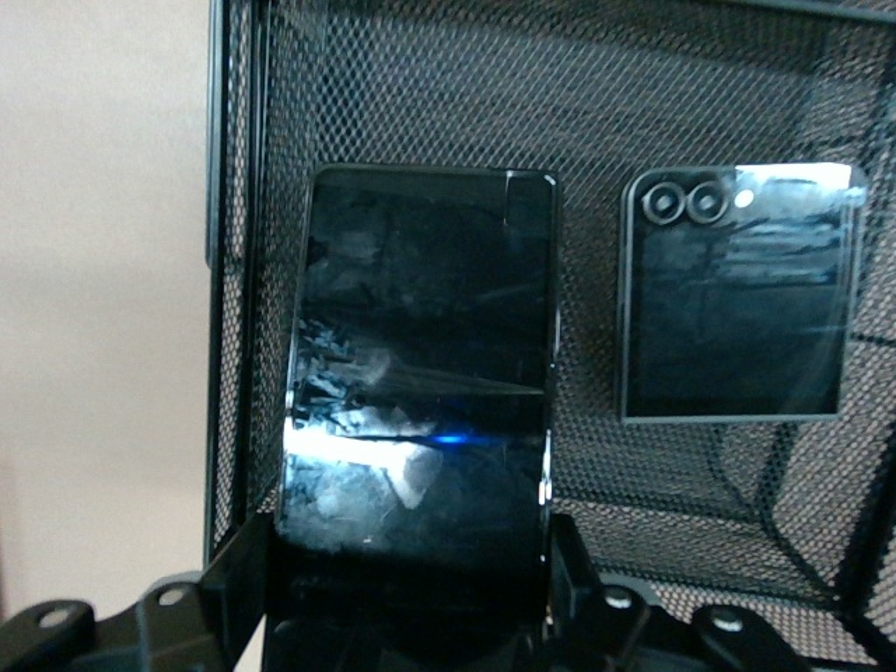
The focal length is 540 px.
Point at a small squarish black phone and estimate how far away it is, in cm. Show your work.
Pixel: (735, 294)
Edges: (742, 165), (742, 422)
Apparent span = 422 - 165 = 257 px
Actual span ≈ 8.2 cm
Distance from the camera = focal length · actual span / apparent span = 540 · 8.2 / 257 = 17.2 cm
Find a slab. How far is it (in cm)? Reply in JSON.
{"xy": [416, 420], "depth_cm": 13.8}
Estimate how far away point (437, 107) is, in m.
0.190
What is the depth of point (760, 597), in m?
0.213
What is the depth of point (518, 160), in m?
0.192
